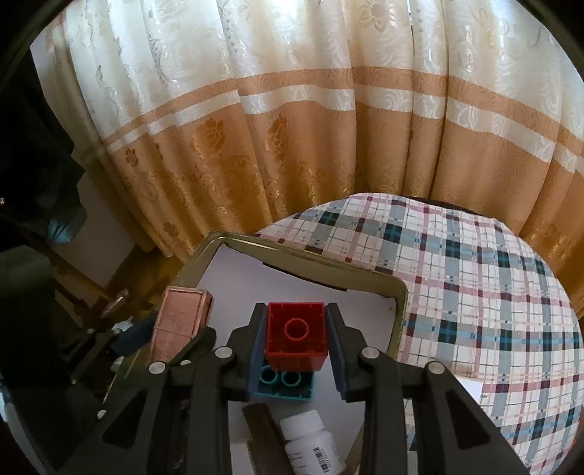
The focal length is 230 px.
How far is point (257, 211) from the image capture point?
0.63 meters

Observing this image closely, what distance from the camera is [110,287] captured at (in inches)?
39.83

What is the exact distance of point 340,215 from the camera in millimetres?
281

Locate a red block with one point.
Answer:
[295,338]

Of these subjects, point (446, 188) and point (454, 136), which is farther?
point (446, 188)

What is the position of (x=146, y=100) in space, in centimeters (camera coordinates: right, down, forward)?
(-36.0, -36.8, 36.3)

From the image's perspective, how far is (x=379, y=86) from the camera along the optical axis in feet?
0.76

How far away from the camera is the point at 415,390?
0.06 meters

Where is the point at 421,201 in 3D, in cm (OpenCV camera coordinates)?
(17.9, -7.1, 27.4)

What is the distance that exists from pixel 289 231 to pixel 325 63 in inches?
9.66

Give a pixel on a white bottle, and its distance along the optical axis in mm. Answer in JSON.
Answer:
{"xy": [310, 444], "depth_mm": 105}

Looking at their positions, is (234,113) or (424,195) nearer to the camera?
(424,195)

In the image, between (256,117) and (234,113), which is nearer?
(256,117)

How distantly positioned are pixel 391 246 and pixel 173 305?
232 millimetres

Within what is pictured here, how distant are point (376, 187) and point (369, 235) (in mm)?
151

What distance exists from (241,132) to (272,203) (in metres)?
0.19

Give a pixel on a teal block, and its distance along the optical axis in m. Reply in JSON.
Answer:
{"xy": [285, 384], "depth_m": 0.131}

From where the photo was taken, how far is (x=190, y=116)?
0.37 m

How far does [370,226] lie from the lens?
26.1cm

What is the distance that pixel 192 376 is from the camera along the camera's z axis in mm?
69
